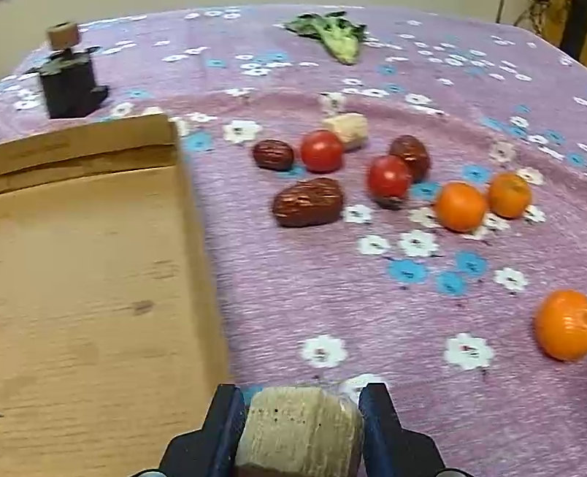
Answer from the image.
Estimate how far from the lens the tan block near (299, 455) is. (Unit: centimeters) 8.8
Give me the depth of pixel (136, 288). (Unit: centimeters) 22.6
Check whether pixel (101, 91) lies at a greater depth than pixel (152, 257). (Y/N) Y
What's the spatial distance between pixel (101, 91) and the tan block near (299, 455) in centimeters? 40.5
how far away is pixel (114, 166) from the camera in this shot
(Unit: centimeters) 30.6
